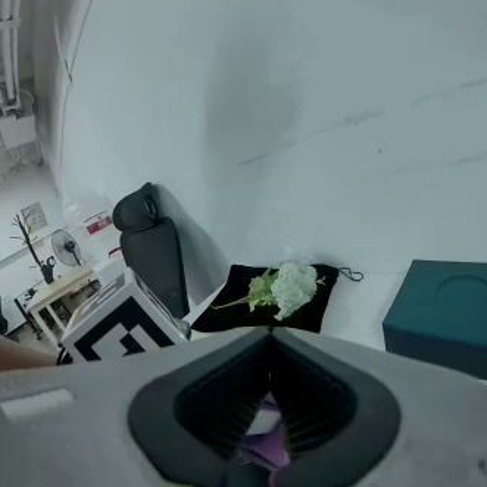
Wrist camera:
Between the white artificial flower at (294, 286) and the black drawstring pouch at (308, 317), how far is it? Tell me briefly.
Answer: Roughly 2.5 inches in a straight line.
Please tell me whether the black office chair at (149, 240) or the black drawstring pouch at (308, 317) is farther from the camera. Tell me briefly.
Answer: the black office chair
